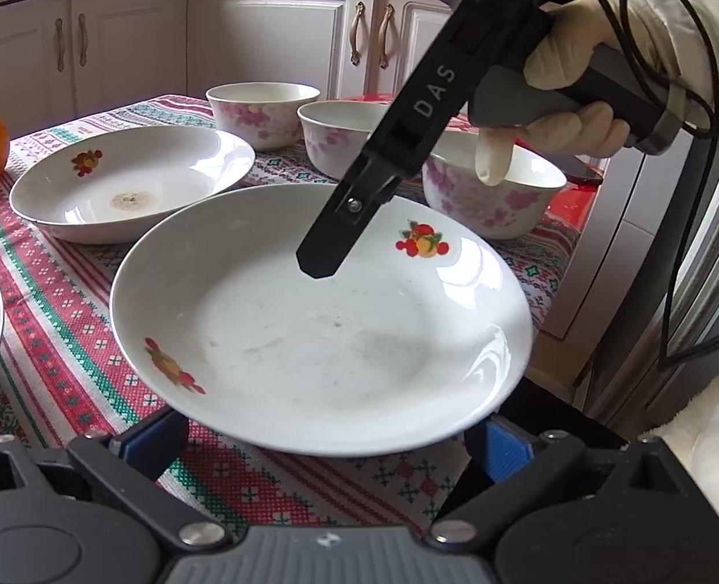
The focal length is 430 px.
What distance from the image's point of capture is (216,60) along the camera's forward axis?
1029 mm

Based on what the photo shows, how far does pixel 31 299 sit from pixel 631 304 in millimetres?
892

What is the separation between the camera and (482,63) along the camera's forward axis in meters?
0.126

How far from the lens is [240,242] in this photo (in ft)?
0.683

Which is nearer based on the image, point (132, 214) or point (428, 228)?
point (428, 228)

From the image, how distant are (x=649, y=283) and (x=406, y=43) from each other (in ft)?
2.142

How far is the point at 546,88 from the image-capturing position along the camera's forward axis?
0.167 metres

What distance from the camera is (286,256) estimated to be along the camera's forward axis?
0.216 meters

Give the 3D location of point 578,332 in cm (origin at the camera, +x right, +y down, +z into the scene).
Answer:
(49.8, 8.8, 88.2)

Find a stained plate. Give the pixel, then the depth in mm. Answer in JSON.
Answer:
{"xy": [131, 184], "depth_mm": 298}

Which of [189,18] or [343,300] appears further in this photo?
[189,18]

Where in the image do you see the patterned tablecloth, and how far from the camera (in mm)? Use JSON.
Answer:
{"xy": [63, 322], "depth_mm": 176}

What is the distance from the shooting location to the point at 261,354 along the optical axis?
0.169m

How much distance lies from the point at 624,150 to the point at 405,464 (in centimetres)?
75.1

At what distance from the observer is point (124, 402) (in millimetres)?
149

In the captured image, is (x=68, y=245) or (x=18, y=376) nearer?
(x=18, y=376)

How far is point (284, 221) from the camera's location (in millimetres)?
222

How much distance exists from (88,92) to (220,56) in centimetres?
37.5

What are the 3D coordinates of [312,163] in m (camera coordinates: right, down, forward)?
(-0.040, -0.113, 0.365)
